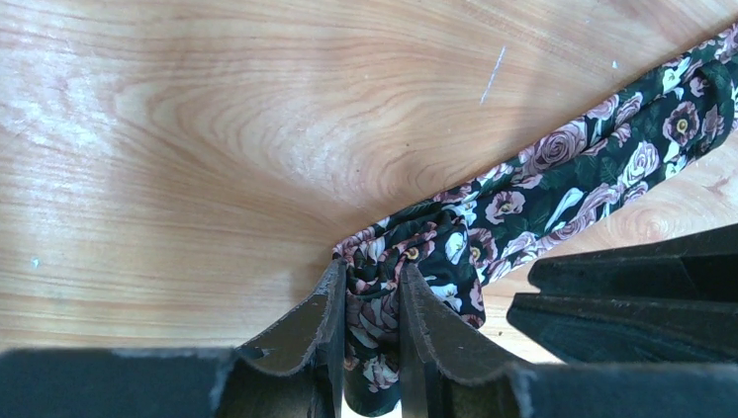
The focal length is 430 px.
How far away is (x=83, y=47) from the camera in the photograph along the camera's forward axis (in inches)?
4.37

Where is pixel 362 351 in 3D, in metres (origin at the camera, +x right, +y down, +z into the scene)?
(-0.002, 0.045, 0.134)

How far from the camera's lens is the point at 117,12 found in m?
0.112

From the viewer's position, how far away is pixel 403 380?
129 mm

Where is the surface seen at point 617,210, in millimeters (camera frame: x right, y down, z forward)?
(136, 1, 230)

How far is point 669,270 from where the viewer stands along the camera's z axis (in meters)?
0.113

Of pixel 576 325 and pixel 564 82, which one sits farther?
pixel 564 82

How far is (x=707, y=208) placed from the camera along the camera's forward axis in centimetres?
27.1

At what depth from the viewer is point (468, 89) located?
16.4 cm

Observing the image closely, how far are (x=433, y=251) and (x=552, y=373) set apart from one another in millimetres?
116

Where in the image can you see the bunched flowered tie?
(595, 168)

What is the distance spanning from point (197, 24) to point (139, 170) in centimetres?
4.4

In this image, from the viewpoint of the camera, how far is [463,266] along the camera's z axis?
0.155 m

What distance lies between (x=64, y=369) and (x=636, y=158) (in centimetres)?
22.7

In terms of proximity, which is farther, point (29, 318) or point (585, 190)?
point (585, 190)

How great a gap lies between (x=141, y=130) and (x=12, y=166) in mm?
32

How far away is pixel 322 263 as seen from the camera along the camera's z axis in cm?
16.0

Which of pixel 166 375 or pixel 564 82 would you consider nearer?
pixel 166 375
